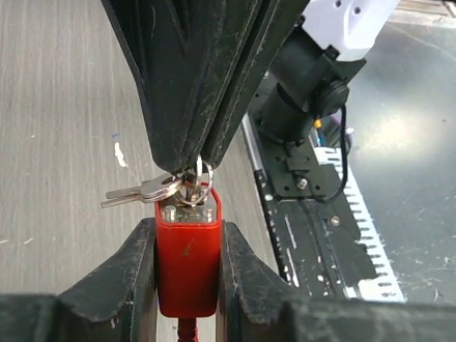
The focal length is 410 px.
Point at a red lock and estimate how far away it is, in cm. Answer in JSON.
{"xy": [188, 243], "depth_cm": 11.1}
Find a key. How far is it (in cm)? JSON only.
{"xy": [159, 189], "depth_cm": 11.9}
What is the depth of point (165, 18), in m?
0.10
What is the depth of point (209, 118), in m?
0.11
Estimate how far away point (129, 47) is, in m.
0.12
